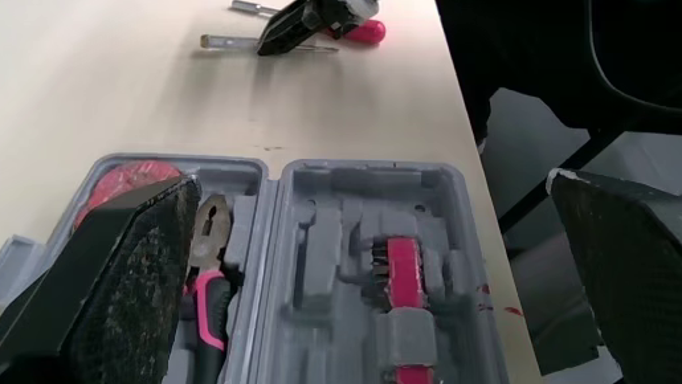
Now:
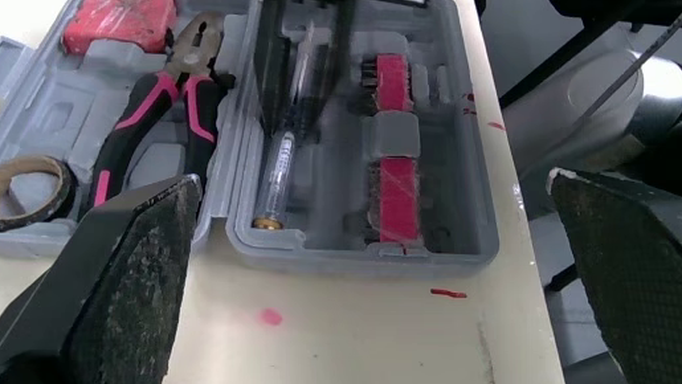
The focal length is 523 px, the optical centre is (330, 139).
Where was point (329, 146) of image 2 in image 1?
[342, 347]
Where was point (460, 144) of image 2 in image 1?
[478, 345]
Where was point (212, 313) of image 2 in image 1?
out of view
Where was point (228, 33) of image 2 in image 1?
[238, 218]
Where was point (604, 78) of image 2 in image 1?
hidden
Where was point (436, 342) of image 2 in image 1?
out of view
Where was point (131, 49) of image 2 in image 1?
hidden
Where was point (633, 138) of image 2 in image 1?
hidden
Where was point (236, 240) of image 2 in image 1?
out of view
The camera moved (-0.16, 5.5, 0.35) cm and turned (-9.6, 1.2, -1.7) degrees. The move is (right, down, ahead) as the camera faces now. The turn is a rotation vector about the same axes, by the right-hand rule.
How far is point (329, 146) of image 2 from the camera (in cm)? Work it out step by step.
Match in image 1: (342, 347)
Lens distortion: small
Corrected for the turn = (342, 347) rotated by (9.6, -1.2, 1.7) degrees = (326, 251)
Disparity in y = 251 - 146 = 105 px
Pixels from centre = 251 - 139 = 112 px
Depth = (focal length * move down - pixels from centre * move ahead) / disparity = (523 * 5.5 - 112 * 0.35) / 105 = (2876.5 - 39.2) / 105 = 2837.3 / 105 = 27.0 cm
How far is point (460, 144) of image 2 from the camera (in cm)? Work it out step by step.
Match in image 1: (478, 345)
Lens distortion: small
Corrected for the turn = (478, 345) rotated by (9.6, -1.2, 1.7) degrees = (455, 252)
Disparity in y = 252 - 144 = 108 px
Pixels from centre = 252 - 139 = 113 px
Depth = (focal length * move down - pixels from centre * move ahead) / disparity = (523 * 5.5 - 113 * 0.35) / 108 = (2876.5 - 39.55) / 108 = 2836.95 / 108 = 26.3 cm
